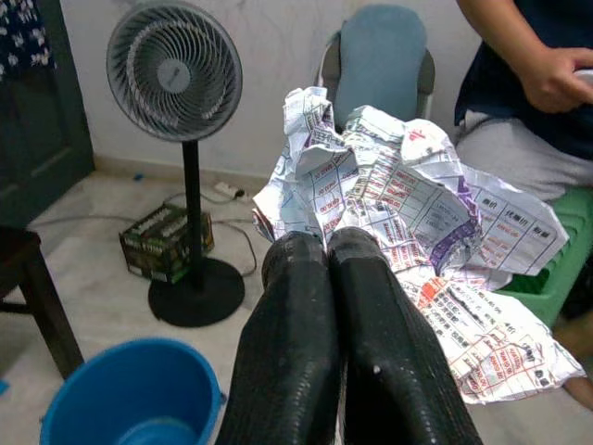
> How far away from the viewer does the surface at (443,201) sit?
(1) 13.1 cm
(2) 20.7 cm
1
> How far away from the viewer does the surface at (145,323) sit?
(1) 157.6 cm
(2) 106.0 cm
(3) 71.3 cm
2
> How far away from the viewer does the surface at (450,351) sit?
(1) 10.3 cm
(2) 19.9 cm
1
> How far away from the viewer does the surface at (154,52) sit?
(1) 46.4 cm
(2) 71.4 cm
2
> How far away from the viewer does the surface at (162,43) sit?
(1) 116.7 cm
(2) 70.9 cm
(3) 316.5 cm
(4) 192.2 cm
2
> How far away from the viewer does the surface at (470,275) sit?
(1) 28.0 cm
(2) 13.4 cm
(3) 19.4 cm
2
